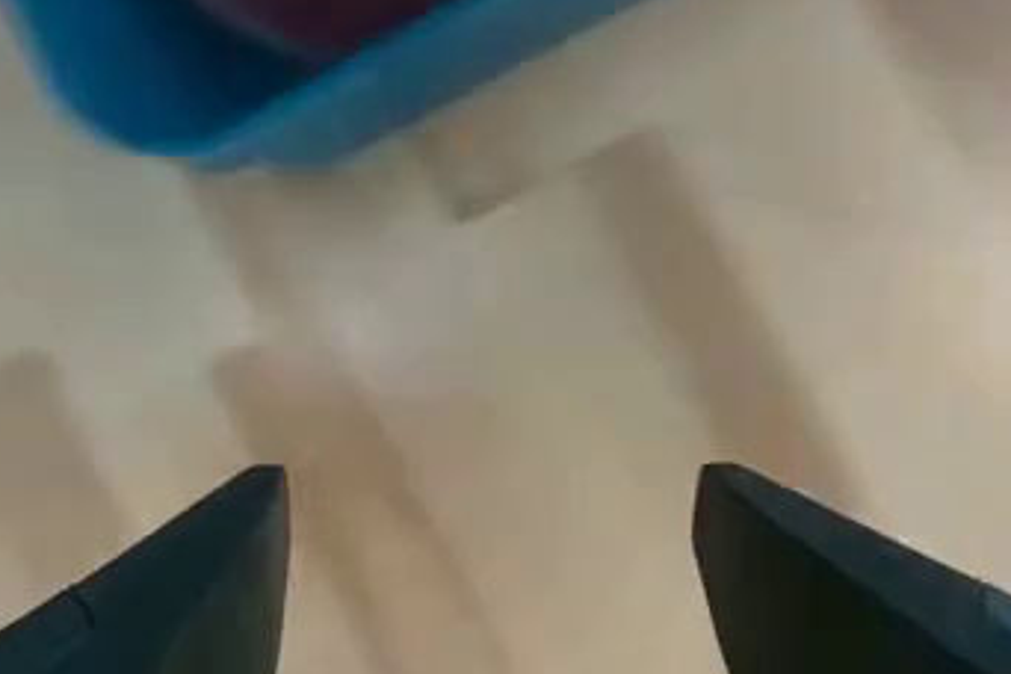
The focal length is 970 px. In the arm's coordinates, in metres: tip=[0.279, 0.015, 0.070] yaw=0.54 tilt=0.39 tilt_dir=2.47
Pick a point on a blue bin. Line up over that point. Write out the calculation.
Blue bin: at (199, 96)
Spot straight below the gripper: (535, 455)
Gap right in the image ≈ -0.062 m
Gap up in the image ≈ 0.068 m
Image right, in the arm's axes = (cos(yaw), sin(yaw)) = (cos(0.54), sin(0.54)) = (0.858, 0.514)
Image up, in the arm's axes = (-sin(yaw), cos(yaw)) = (-0.514, 0.858)
Move = gap right * image right + gap up * image up = -0.062 * (0.858, 0.514) + 0.068 * (-0.514, 0.858) = (-0.088, 0.026) m
Goal = tip + move = (0.279, 0.015) + (-0.088, 0.026) = (0.191, 0.041) m
Distance to move = sqrt((-0.088)^2 + 0.026^2) = 0.092 m
Lined up before the move (within 0.02 m)? 0.092 >= 0.02, so no
